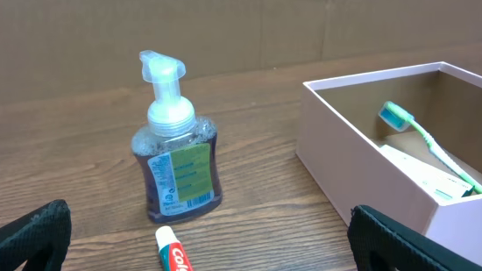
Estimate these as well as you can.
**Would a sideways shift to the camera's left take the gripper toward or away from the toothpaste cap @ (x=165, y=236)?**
toward

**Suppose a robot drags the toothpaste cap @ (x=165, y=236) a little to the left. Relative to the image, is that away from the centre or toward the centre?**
away from the centre

